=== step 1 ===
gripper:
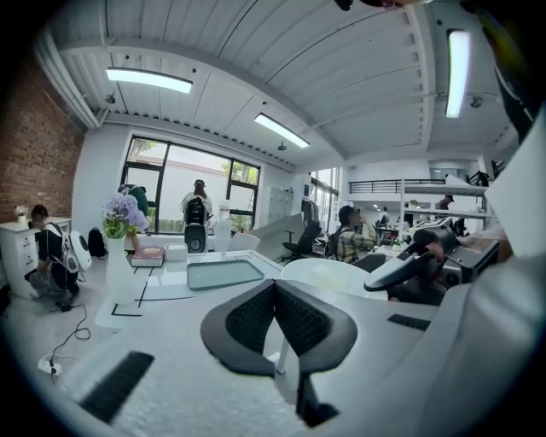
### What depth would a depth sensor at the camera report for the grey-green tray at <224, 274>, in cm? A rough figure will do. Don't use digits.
fifty-six centimetres

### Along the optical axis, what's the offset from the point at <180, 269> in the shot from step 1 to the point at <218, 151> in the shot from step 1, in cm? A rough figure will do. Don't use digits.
two hundred forty-six centimetres

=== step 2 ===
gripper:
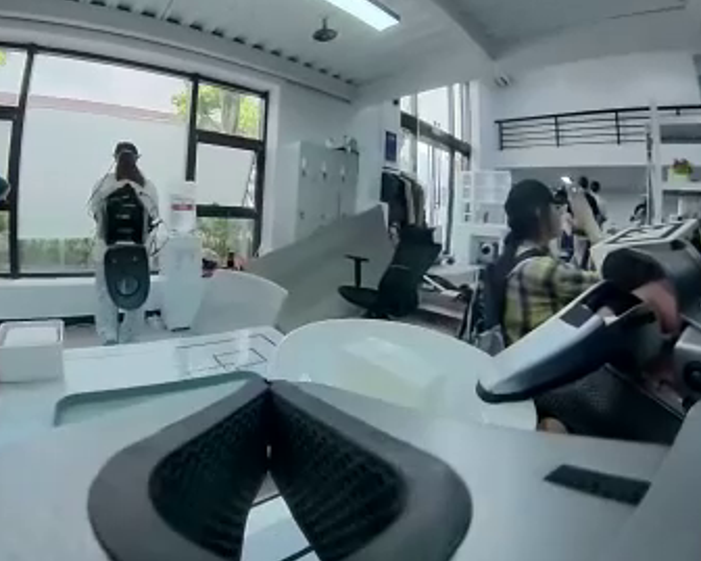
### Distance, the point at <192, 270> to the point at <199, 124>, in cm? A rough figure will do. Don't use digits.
one hundred sixty-six centimetres

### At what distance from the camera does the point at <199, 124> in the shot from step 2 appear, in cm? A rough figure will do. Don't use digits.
two hundred eighty-two centimetres

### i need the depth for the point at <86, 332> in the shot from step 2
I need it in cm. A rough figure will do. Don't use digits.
two hundred four centimetres

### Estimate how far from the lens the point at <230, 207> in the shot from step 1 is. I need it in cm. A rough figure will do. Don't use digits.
three hundred fifty-eight centimetres

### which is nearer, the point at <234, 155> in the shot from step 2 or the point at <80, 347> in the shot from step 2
the point at <80, 347> in the shot from step 2

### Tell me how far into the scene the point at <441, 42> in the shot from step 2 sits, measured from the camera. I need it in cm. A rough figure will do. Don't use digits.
two hundred seventy-four centimetres

